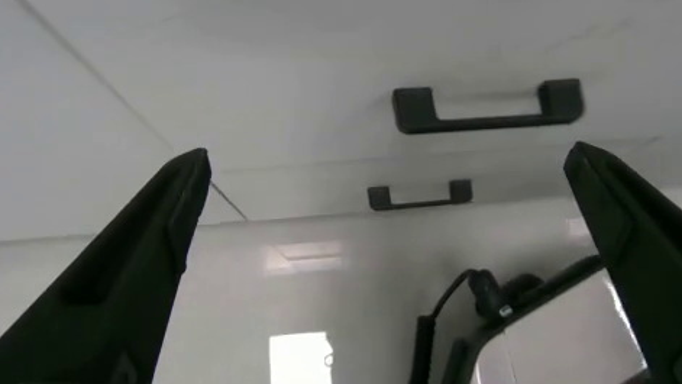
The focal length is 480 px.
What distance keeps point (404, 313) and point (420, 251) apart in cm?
8.2

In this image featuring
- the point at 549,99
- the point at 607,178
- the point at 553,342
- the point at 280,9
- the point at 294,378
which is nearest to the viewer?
the point at 607,178

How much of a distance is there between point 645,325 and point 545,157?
31.3 centimetres

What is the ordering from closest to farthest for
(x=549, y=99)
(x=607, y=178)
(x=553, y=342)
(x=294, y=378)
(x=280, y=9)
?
(x=607, y=178) → (x=280, y=9) → (x=549, y=99) → (x=553, y=342) → (x=294, y=378)

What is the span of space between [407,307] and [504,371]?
0.666 feet

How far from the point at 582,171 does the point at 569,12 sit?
0.330ft

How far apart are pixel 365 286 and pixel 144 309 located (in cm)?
53.6

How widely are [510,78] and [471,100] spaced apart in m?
0.03

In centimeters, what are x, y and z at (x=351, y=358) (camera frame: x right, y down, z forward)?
(1.2, 20.7, 59.1)

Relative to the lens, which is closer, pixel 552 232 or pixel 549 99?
pixel 549 99

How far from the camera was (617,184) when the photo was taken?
0.348 ft

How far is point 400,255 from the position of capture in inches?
24.45

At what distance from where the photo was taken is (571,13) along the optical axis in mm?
189

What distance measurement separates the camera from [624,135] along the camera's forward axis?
0.34 meters

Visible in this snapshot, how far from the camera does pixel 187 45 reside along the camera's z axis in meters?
0.19

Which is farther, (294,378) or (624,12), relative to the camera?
(294,378)

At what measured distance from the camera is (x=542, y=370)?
0.41m

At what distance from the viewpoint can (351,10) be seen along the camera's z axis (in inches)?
6.91

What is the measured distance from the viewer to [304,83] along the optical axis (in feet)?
0.74

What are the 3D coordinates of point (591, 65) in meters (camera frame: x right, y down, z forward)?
(0.125, -0.063, 0.232)

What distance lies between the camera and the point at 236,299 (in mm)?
607

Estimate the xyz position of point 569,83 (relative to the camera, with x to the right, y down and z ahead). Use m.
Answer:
(0.118, -0.056, 0.242)

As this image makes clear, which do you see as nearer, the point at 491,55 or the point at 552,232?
the point at 491,55
